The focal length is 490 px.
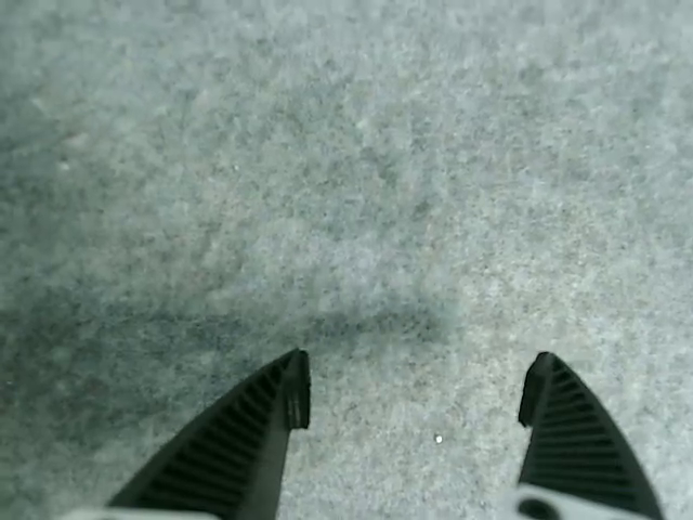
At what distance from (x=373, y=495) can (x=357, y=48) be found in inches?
5.42

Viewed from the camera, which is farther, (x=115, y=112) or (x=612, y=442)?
(x=115, y=112)

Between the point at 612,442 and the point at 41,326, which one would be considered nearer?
the point at 612,442

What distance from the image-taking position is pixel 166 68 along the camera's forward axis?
148 millimetres

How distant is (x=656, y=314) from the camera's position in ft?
0.515

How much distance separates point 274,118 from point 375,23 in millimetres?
44

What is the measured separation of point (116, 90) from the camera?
0.146 metres

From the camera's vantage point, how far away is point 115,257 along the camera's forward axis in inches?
5.62

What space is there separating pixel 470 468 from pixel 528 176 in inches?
3.65

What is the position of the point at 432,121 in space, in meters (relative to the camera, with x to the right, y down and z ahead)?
(0.023, -0.044, 0.153)

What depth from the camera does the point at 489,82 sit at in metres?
0.156

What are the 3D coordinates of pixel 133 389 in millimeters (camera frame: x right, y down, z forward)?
(-66, 37, 143)

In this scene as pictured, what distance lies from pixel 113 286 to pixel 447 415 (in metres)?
0.107

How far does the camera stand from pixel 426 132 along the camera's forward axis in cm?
15.3

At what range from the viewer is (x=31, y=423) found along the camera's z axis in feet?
0.460

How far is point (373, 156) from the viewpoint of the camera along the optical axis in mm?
151

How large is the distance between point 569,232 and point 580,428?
0.078m

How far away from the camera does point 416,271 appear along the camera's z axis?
14.9cm

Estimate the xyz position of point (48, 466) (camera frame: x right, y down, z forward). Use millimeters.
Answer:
(-89, 59, 140)

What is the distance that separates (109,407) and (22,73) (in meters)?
0.102
